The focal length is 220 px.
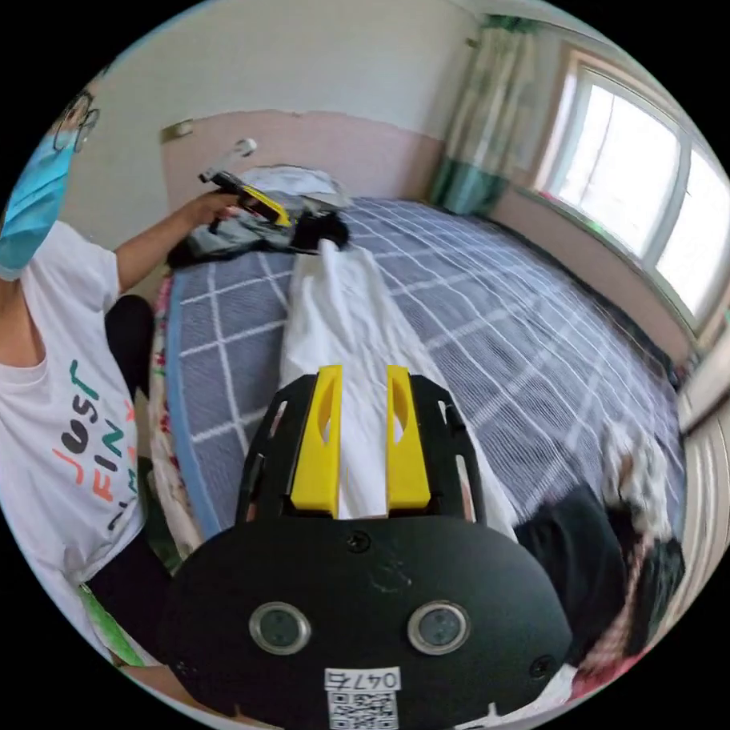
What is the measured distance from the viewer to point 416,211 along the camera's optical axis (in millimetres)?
1359

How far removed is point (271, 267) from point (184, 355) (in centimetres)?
38.7

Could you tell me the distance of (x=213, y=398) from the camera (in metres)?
0.369

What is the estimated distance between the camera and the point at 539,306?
30.85 inches

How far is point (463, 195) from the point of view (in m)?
1.419

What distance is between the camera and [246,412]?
0.364 m

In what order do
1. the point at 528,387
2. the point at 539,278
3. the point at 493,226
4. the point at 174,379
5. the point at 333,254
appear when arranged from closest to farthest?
the point at 174,379, the point at 528,387, the point at 333,254, the point at 539,278, the point at 493,226

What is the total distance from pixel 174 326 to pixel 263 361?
11.76 inches

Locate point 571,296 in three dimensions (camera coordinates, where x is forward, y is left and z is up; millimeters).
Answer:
(968, -1232, 422)

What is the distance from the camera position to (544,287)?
3.049 ft

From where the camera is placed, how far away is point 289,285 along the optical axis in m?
0.601

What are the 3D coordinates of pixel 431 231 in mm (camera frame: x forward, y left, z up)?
(1094, -364, 741)

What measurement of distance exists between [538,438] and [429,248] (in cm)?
87.5

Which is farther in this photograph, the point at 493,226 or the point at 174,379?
the point at 493,226

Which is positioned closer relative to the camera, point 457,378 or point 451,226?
point 457,378

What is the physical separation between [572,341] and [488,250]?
716 mm

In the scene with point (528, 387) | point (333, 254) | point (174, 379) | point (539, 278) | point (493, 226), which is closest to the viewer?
point (174, 379)

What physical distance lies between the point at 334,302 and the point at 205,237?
1.720ft

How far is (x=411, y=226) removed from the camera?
109.0 centimetres

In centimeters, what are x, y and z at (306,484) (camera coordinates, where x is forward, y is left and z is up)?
(6.3, 1.8, -3.7)

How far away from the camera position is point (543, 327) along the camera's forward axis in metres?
0.688

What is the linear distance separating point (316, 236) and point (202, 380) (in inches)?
24.76

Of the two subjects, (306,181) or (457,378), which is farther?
(306,181)
